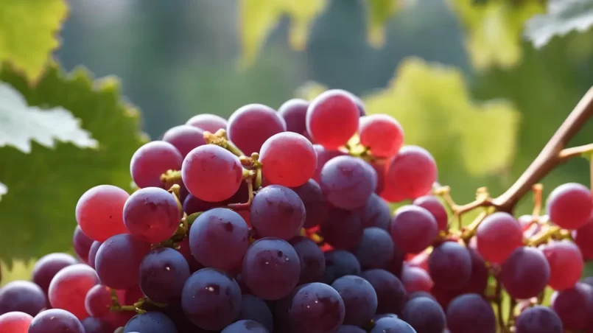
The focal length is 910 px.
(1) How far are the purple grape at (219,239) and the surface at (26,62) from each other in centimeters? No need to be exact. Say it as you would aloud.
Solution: eighteen centimetres
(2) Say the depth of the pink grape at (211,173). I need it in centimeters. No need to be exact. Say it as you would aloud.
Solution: twenty-seven centimetres
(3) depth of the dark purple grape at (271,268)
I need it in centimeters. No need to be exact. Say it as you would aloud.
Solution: twenty-six centimetres
